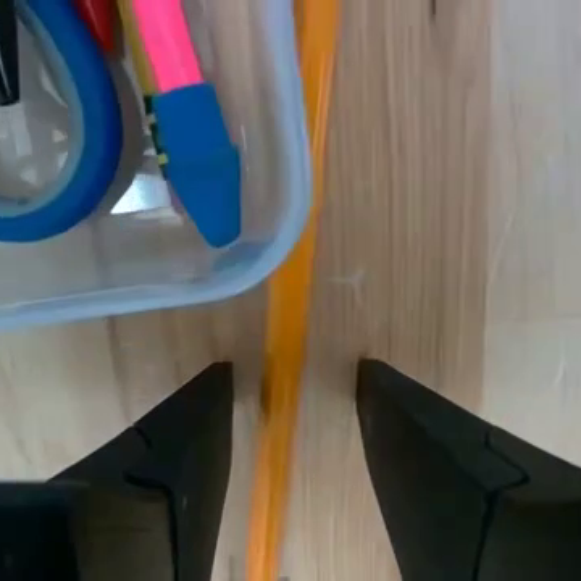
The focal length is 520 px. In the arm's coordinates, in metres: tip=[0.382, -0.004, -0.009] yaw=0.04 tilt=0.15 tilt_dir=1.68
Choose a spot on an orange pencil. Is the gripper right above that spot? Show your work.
Orange pencil: pixel (288, 323)
Going straight down, the gripper lands at: (300, 387)
Error right in the picture ≈ -0.002 m
Error up in the picture ≈ 0.014 m
Picture right, in the arm's axes = (cos(yaw), sin(yaw)) = (cos(0.04), sin(0.04)) = (0.999, 0.040)
Picture up, in the arm's axes = (-sin(yaw), cos(yaw)) = (-0.040, 0.999)
Move = error right × picture right + error up × picture up = -0.002 × (0.999, 0.040) + 0.014 × (-0.040, 0.999) = (-0.003, 0.014) m
New position = tip + move = (0.382, -0.004) + (-0.003, 0.014) = (0.379, 0.010) m
Distance to move = √((-0.003)² + 0.014²) = 0.014 m
Lined up (within 0.02 m)? 0.014 < 0.02, so yes
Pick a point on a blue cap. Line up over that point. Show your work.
Blue cap: pixel (184, 112)
Going straight down, the gripper lands at: (300, 387)
Error right in the picture ≈ -0.020 m
Error up in the picture ≈ 0.052 m
Picture right, in the arm's axes = (cos(yaw), sin(yaw)) = (cos(0.04), sin(0.04)) = (0.999, 0.040)
Picture up, in the arm's axes = (-sin(yaw), cos(yaw)) = (-0.040, 0.999)
Move = error right × picture right + error up × picture up = -0.020 × (0.999, 0.040) + 0.052 × (-0.040, 0.999) = (-0.022, 0.051) m
New position = tip + move = (0.382, -0.004) + (-0.022, 0.051) = (0.360, 0.047) m
Distance to move = √((-0.022)² + 0.051²) = 0.056 m
Lined up to begin with (within 0.02 m)? 0.056 ≥ 0.02, so no
